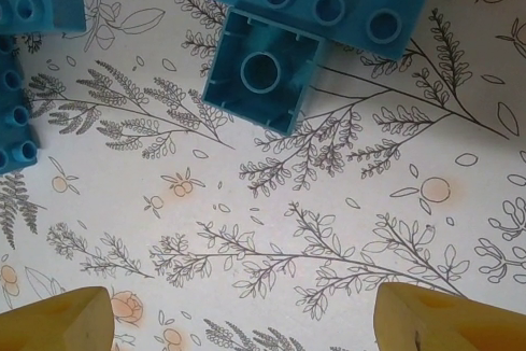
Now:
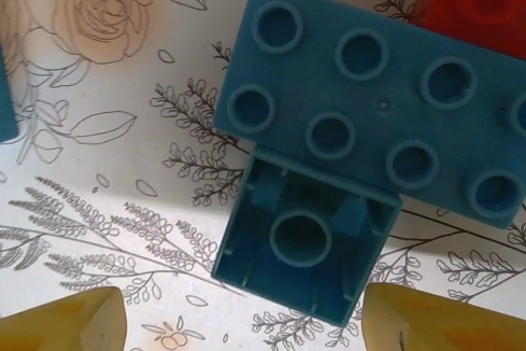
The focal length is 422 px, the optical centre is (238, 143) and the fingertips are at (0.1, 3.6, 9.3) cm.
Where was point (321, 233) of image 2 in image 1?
[274, 67]
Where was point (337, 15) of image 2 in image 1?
out of view
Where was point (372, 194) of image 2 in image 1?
[304, 32]
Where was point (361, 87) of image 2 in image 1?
out of view
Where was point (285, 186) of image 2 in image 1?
[251, 35]
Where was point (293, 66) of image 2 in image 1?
out of view
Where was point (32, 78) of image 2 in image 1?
out of view
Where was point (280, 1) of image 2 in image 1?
out of view
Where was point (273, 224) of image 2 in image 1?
[243, 62]
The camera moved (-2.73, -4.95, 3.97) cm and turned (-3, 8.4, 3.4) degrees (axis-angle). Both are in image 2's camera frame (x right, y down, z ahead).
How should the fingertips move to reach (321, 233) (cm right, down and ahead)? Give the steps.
In image 1: (274, 67)
Lens distortion: small
Corrected for the turn = (274, 67) rotated by (3, -8.4, -3.4) degrees = (207, 44)
Shift in y = 44 − 233 = -189 px
Pixels from centre = 44 − 143 = -99 px
Depth = (focal length × move down − pixels from centre × move ahead) ÷ shift = (422 × (-4.95) − (-99) × 3.97) ÷ (-189) = (-2088.9 − (-393.03)) ÷ (-189) = -1695.87 ÷ (-189) = 9.0 cm
Right of the camera = (x − centre x) × depth ÷ focal length = (321 − 238) × 9.0 ÷ 422 = 1.8 cm
Down from the camera = (y − centre y) × depth ÷ focal length = (233 − 143) × 9.0 ÷ 422 = 1.9 cm
Offset = (right, down, depth) − fingertips = (1.8, 1.9, 9.0) − (0.1, 3.6, 9.3) = (1.7, -1.7, -0.3) cm
Between the fingers? maybe
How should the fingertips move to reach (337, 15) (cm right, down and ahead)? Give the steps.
In image 1: out of view, so can't triangulate
Depth by eye ≈ 7.7 cm
Right of the camera = (x − centre x) × depth ÷ focal length = (337 − 238) × 7.7 ÷ 422 = 1.8 cm
Down from the camera = (y − centre y) × depth ÷ focal length = (15 − 143) × 7.7 ÷ 422 = -2.3 cm
Offset = (right, down, depth) − fingertips = (1.8, -2.3, 7.7) − (0.1, 3.6, 9.3) = (1.7, -5.9, -1.6) cm
Between the fingers? no
